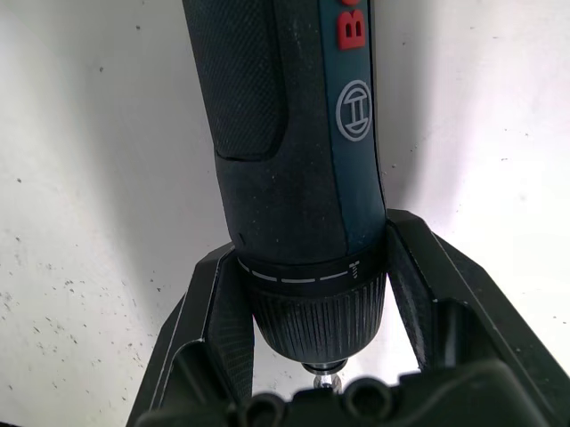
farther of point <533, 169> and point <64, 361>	Point <64, 361>.
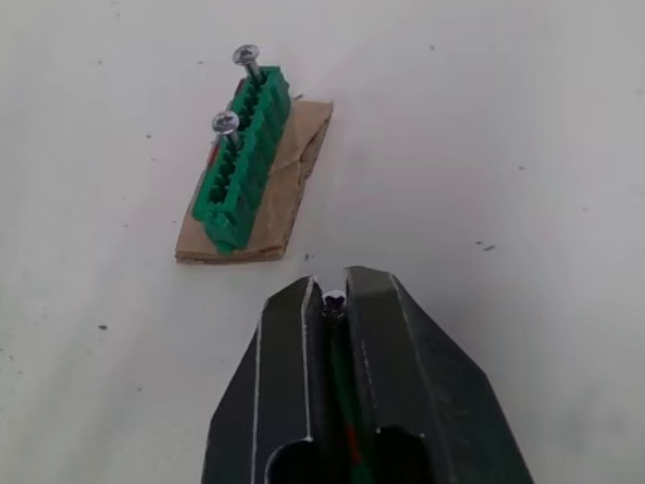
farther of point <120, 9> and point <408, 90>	Point <120, 9>.
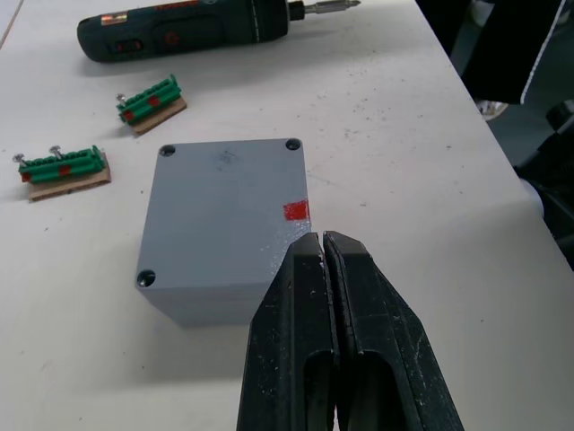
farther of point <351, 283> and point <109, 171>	Point <109, 171>.
